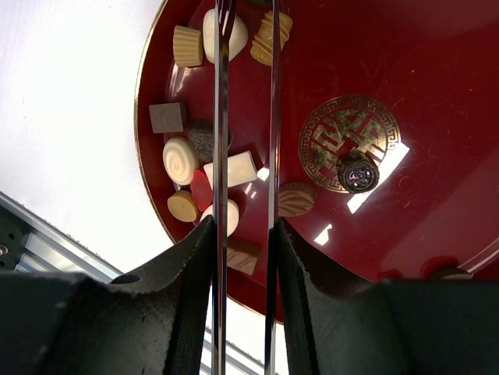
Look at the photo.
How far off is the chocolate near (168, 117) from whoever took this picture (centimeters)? 21.6
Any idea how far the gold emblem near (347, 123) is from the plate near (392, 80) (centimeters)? 3.8
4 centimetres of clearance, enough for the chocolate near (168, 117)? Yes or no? Yes
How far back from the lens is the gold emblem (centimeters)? 21.1
